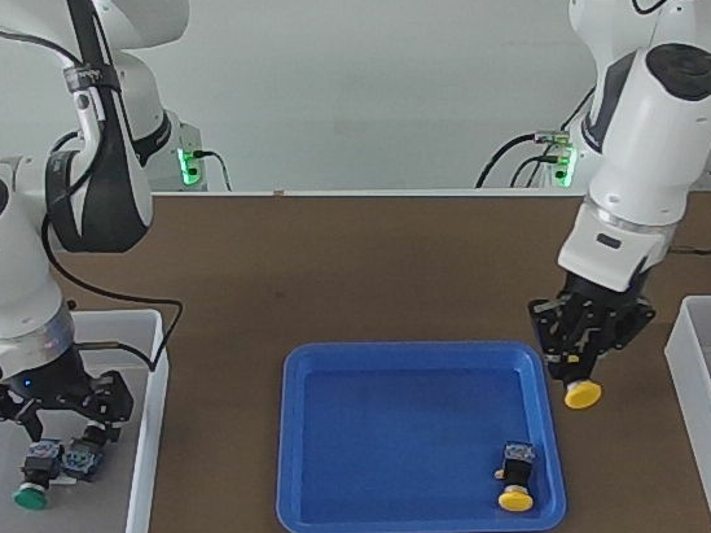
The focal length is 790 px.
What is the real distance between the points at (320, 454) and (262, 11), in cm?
110.1
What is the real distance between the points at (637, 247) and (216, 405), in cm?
56.3
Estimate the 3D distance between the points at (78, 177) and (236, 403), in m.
0.372
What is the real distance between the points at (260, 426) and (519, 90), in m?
1.204
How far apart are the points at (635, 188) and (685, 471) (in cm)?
43.7
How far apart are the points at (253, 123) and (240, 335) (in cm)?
98.2
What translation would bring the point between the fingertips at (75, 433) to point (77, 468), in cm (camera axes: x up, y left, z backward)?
-4.3, 0.4, -1.4
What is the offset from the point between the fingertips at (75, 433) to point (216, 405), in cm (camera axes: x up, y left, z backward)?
2.6, -14.4, -9.3
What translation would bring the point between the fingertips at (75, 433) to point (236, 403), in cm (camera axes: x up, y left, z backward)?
2.8, -16.9, -9.4
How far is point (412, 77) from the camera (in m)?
1.826
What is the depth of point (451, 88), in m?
1.855
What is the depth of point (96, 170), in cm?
74.5
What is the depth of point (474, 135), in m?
1.959
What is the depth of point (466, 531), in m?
0.911
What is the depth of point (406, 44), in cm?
175.8
